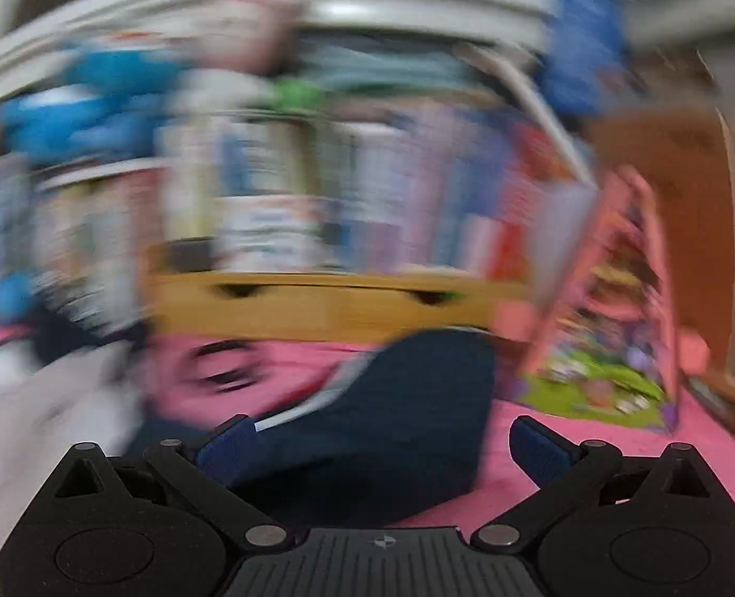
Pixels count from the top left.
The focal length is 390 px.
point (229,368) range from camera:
43.3 cm
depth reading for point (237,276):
47.6 cm
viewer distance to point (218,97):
50.7 cm
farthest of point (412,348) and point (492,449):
point (412,348)
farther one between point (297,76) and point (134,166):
point (297,76)
